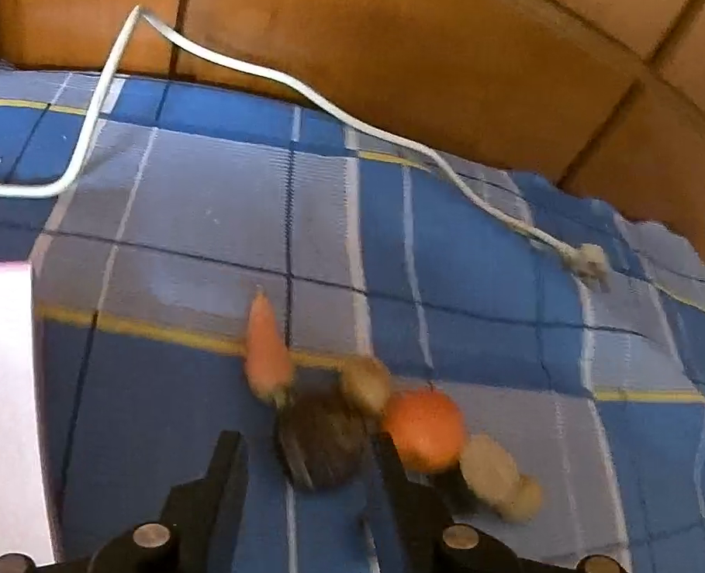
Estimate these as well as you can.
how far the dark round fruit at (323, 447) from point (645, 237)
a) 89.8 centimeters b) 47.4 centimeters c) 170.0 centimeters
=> b
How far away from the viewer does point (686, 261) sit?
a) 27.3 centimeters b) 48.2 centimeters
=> b
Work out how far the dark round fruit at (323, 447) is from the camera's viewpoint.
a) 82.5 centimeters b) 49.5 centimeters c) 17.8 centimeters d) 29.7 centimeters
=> c
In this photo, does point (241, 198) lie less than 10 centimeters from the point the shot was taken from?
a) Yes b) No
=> b
